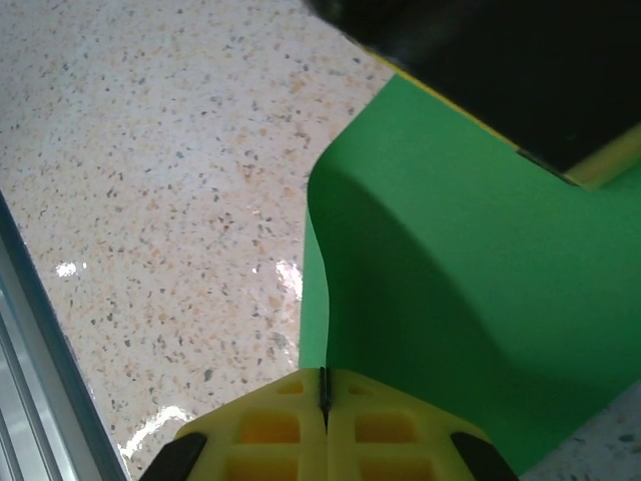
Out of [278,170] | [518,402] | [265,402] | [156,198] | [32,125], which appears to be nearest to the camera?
[265,402]

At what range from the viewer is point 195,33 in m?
0.166

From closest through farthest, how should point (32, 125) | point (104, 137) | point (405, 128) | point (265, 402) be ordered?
1. point (265, 402)
2. point (405, 128)
3. point (104, 137)
4. point (32, 125)

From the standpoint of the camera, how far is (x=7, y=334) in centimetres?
22.0

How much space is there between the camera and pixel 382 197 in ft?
0.390

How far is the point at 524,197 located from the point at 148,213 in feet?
0.478

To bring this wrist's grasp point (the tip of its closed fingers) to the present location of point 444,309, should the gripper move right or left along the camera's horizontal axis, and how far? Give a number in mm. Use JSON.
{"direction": "right", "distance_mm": 32}

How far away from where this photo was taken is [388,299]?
0.115m

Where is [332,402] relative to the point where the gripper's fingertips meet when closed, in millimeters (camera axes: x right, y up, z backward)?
(0, 5, 20)

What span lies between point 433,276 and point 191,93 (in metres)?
0.125

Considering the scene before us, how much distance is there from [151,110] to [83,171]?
2.15 inches

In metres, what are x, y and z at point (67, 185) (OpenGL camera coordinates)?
(-0.133, 0.031, -0.203)

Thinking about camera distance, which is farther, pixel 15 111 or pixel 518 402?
pixel 15 111

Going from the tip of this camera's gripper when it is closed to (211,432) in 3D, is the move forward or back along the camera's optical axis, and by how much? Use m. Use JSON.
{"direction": "back", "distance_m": 0.029}

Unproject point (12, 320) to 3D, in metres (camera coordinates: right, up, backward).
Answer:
(-0.175, -0.043, -0.219)

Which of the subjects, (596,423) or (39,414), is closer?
(596,423)

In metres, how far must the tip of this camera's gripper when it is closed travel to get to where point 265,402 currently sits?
0.023

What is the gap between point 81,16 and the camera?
210 millimetres

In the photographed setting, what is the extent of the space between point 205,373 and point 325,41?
0.128 m

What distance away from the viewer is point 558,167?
0.200 ft

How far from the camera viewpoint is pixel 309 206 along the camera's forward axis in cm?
12.9

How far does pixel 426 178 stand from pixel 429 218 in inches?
0.46

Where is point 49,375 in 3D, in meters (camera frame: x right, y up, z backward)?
(-0.141, -0.067, -0.200)

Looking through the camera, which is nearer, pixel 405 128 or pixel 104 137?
pixel 405 128

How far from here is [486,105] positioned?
5.4 centimetres

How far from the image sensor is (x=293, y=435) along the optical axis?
0.234ft

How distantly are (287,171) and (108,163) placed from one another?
10.5 centimetres
